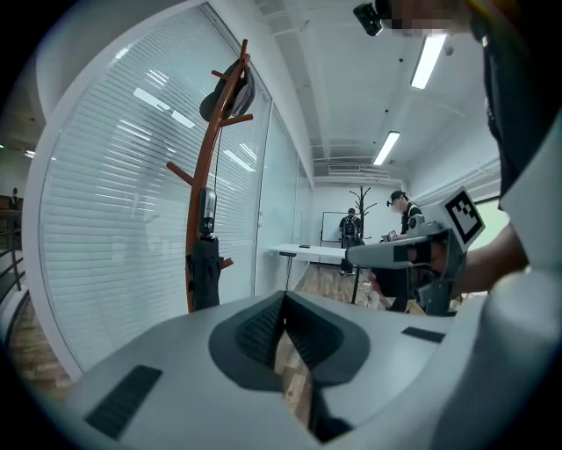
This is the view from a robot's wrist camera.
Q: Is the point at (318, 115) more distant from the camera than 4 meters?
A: No
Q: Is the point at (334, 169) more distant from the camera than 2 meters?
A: Yes
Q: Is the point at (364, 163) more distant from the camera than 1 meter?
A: Yes
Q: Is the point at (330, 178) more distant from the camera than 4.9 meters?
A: No
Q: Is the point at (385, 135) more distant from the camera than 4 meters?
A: No
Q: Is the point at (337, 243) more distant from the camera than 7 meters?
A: No
